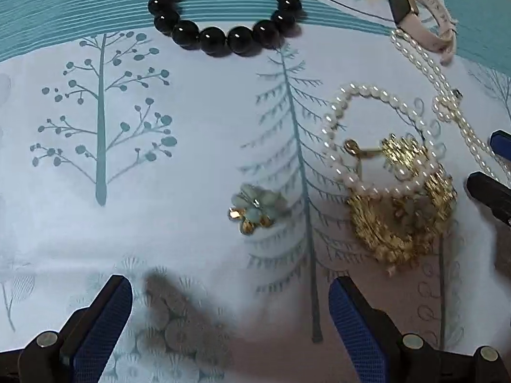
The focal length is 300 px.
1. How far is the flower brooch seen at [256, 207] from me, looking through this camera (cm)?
About 13.9 cm
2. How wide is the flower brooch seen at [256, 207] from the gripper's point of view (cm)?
About 2.3 cm
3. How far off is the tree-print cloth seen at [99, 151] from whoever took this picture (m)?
About 0.139 m
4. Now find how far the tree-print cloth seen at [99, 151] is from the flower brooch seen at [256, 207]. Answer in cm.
About 8.4 cm
